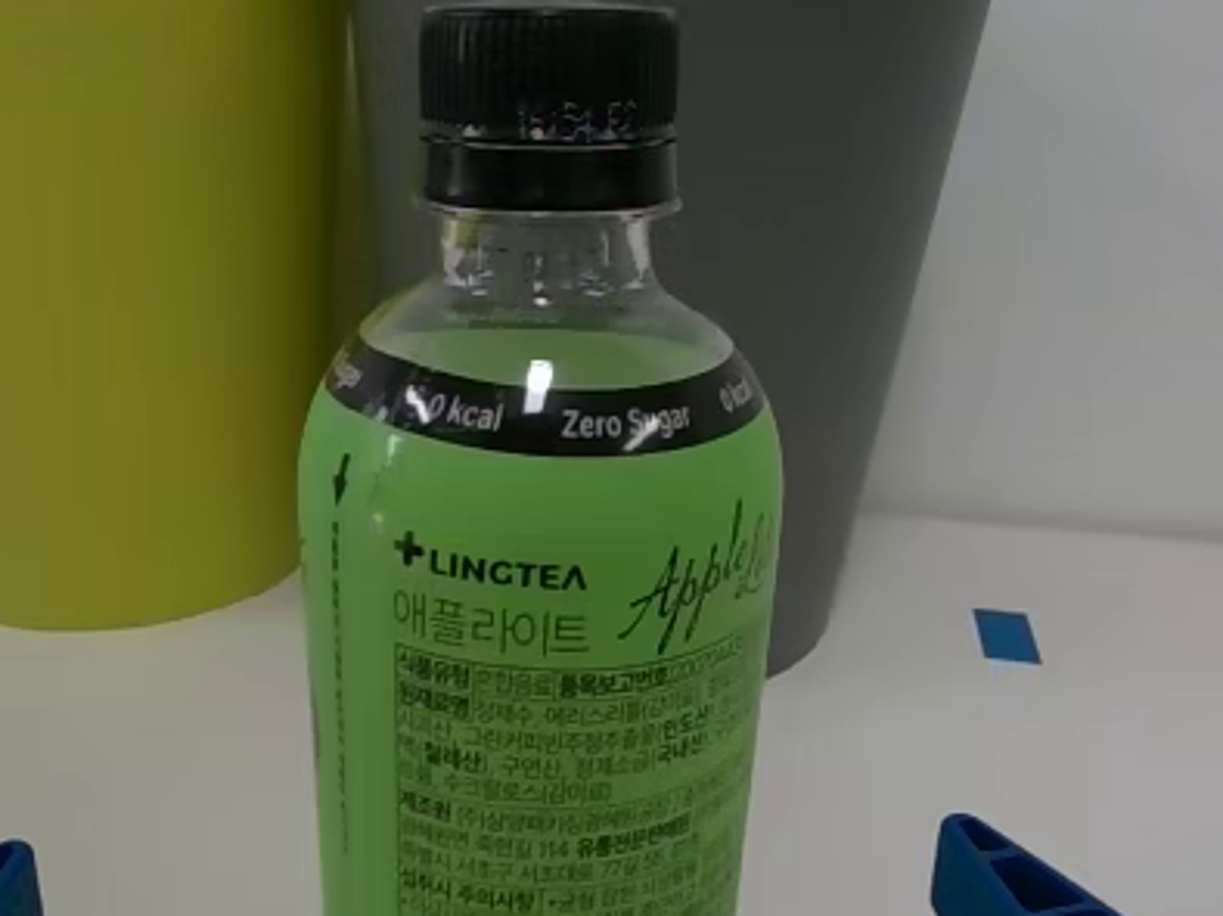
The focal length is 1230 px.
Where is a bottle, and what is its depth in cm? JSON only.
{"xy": [538, 541], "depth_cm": 13.2}
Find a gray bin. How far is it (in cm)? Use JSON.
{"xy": [821, 91], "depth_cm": 30.6}
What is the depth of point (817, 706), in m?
0.39
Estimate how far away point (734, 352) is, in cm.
14.8
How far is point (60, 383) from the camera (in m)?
0.39
